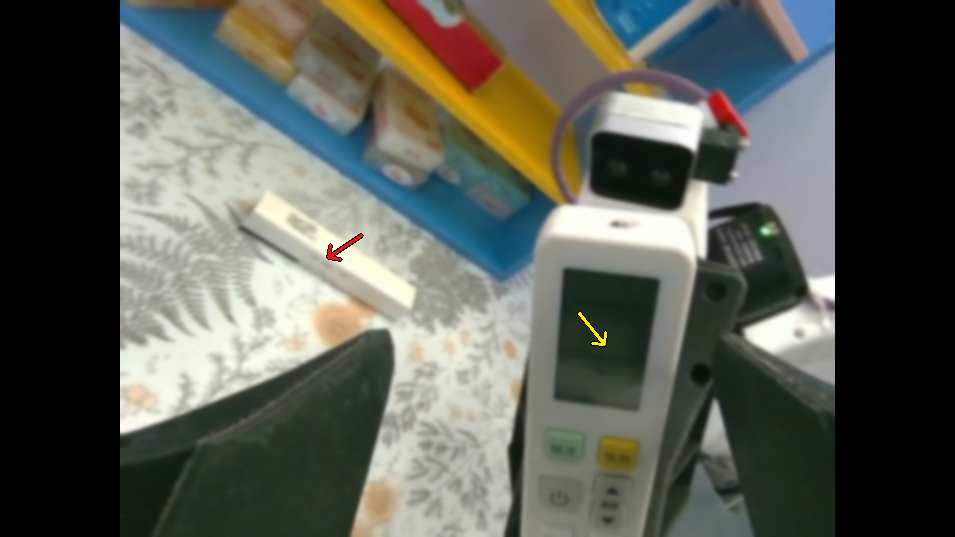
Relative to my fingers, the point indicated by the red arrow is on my left.
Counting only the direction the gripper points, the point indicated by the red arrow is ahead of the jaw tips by 21.9cm.
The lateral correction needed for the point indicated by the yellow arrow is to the right.
